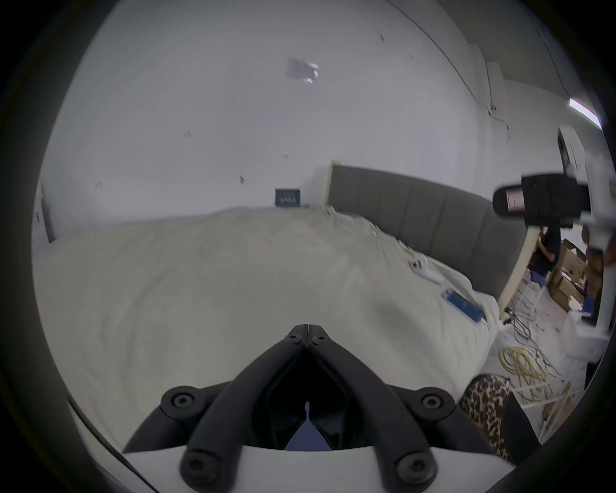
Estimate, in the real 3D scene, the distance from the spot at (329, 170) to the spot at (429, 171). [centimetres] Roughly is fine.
154

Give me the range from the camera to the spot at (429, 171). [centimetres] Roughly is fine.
182

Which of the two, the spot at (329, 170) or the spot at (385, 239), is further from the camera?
spot at (329, 170)

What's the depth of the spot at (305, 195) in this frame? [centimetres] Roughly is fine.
125

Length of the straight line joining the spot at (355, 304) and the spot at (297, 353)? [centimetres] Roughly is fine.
35

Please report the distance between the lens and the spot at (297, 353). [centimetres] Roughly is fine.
8

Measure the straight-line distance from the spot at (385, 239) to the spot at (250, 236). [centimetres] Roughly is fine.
54

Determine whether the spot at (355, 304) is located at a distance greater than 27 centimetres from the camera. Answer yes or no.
Yes

